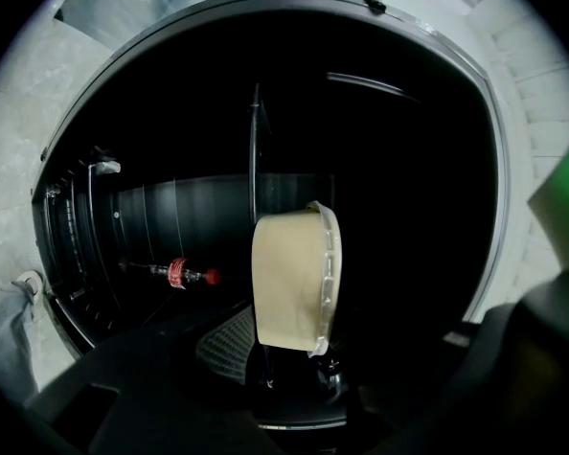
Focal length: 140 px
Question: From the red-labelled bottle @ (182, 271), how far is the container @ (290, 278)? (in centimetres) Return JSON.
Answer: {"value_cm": 25.1}

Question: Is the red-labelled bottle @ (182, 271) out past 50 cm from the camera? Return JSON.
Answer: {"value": false}

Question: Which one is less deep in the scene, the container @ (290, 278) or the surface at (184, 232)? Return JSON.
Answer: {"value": "container @ (290, 278)"}

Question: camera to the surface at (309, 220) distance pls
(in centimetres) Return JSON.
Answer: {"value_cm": 7.9}

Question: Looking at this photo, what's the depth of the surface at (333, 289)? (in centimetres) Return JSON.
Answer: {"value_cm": 6.9}

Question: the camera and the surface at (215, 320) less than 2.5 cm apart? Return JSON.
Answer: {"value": false}

